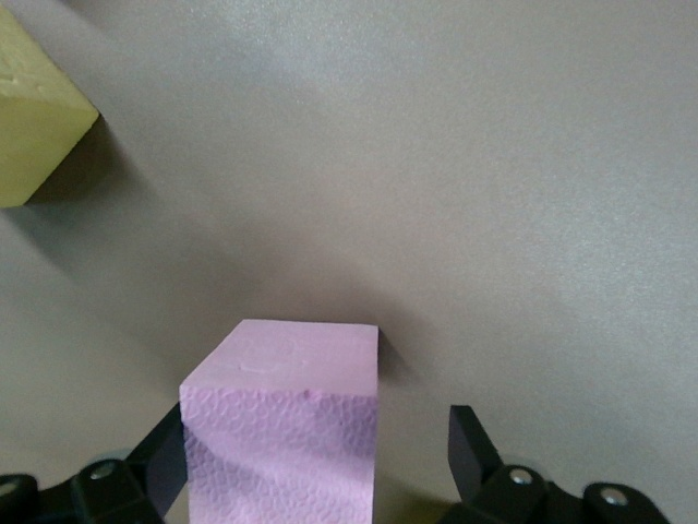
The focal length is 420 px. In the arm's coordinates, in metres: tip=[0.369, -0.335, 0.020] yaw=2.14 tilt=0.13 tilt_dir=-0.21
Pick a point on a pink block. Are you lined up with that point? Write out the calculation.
Pink block: pixel (279, 404)
Spot straight below the gripper: (325, 426)
Offset right in the picture ≈ -0.006 m
Offset up in the picture ≈ 0.029 m
Picture right, in the arm's axes = (cos(yaw), sin(yaw)) = (cos(2.14), sin(2.14)) = (-0.539, 0.842)
Picture up, in the arm's axes = (-sin(yaw), cos(yaw)) = (-0.842, -0.539)
Move = offset right × picture right + offset up × picture up = -0.006 × (-0.539, 0.842) + 0.029 × (-0.842, -0.539) = (-0.021, -0.021) m
Target = tip + move = (0.369, -0.335) + (-0.021, -0.021) = (0.348, -0.356) m
Distance to move = √((-0.021)² + (-0.021)²) = 0.030 m
Lined up (within 0.02 m)? 0.030 ≥ 0.02, so no
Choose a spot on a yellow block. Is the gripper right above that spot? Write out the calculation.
Yellow block: pixel (47, 115)
Spot straight below the gripper: (325, 426)
Offset right in the picture ≈ -0.099 m
Offset up in the picture ≈ 0.119 m
Picture right, in the arm's axes = (cos(yaw), sin(yaw)) = (cos(2.14), sin(2.14)) = (-0.539, 0.842)
Picture up, in the arm's axes = (-sin(yaw), cos(yaw)) = (-0.842, -0.539)
Move = offset right × picture right + offset up × picture up = -0.099 × (-0.539, 0.842) + 0.119 × (-0.842, -0.539) = (-0.047, -0.147) m
Target = tip + move = (0.369, -0.335) + (-0.047, -0.147) = (0.322, -0.482) m
Distance to move = √((-0.047)² + (-0.147)²) = 0.154 m
Lined up (within 0.02 m)? 0.154 ≥ 0.02, so no
